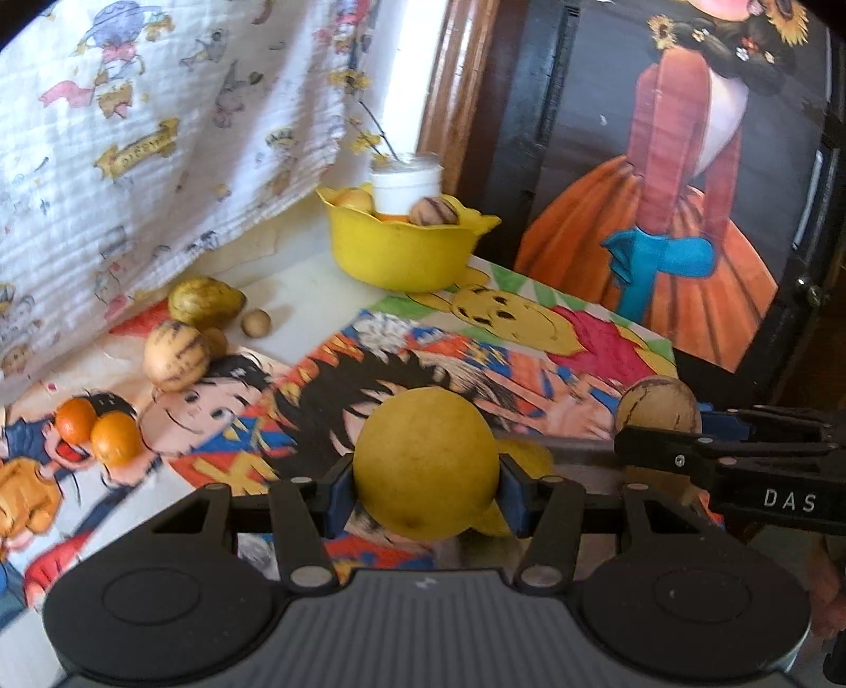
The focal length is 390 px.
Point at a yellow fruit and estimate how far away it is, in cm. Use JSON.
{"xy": [426, 463], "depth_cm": 11.6}
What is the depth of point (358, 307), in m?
0.413
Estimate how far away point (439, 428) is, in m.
0.122
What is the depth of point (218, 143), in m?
0.268
